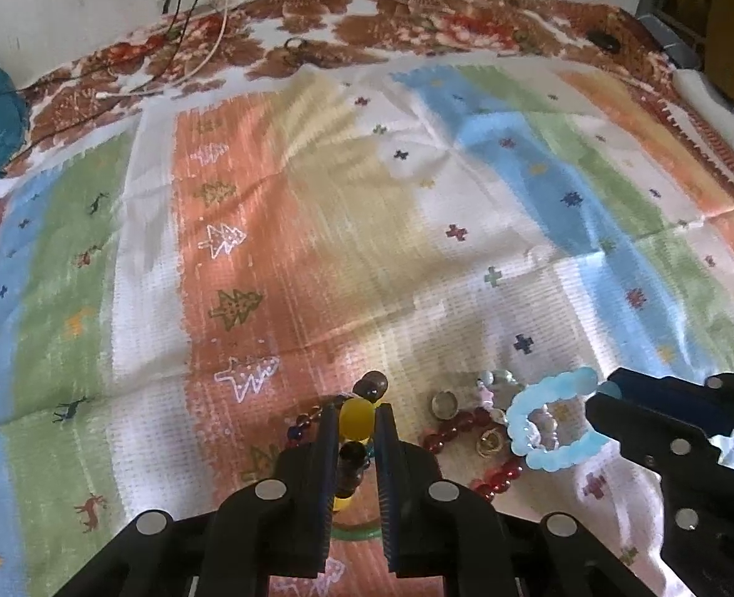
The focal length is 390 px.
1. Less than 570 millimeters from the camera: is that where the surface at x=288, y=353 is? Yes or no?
yes
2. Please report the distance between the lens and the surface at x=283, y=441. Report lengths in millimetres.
221
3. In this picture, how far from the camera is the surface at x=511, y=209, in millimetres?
335
